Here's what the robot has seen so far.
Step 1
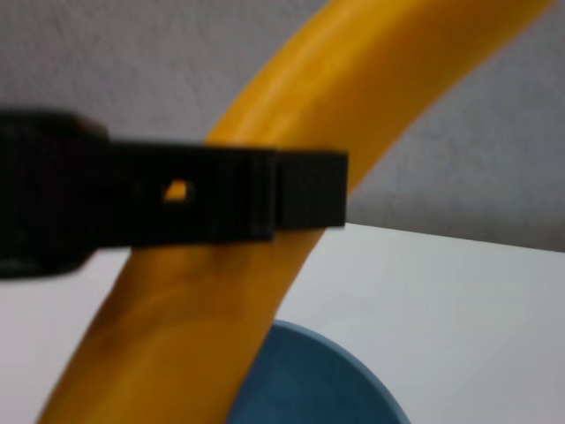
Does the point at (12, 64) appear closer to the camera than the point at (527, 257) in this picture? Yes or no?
no

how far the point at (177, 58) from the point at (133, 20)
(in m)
0.072

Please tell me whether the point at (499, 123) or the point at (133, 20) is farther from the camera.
point at (133, 20)

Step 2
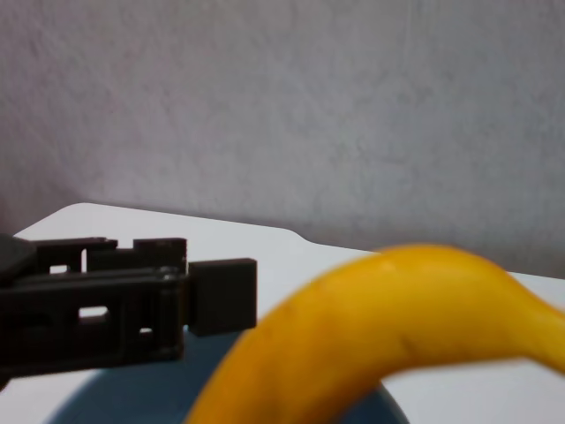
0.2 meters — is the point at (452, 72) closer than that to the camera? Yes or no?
no

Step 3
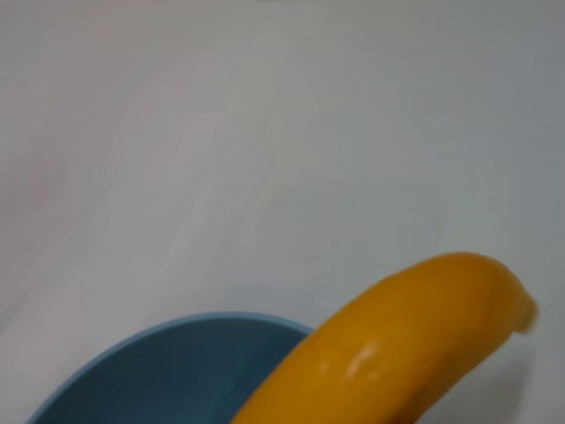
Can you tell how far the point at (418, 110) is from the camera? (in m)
0.370

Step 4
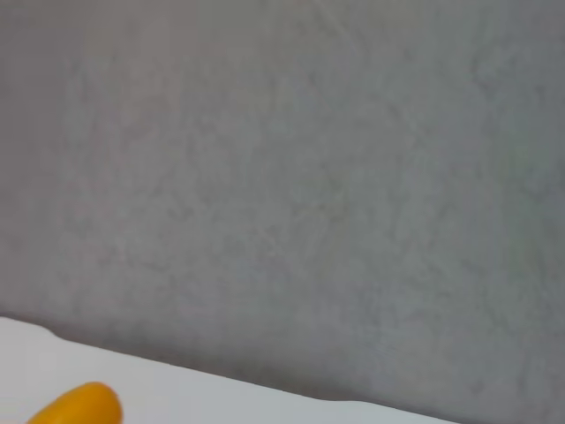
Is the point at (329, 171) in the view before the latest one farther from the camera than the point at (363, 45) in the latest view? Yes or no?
no

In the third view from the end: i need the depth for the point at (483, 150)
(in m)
0.526

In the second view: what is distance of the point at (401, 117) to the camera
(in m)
0.550

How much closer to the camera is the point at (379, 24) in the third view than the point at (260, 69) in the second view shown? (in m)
0.157

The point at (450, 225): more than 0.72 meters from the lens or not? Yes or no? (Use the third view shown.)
no

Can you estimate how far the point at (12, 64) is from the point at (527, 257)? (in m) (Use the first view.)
0.783

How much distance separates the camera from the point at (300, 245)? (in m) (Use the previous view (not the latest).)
0.320

